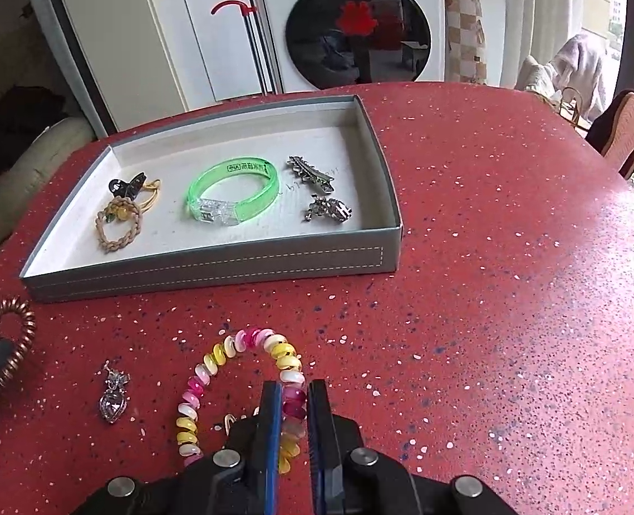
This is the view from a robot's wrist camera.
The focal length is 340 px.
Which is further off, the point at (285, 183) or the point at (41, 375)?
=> point at (285, 183)
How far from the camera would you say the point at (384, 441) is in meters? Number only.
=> 0.140
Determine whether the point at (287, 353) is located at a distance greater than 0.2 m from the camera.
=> No
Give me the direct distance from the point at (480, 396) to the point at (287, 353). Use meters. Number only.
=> 0.102
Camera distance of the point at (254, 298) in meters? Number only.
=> 0.206
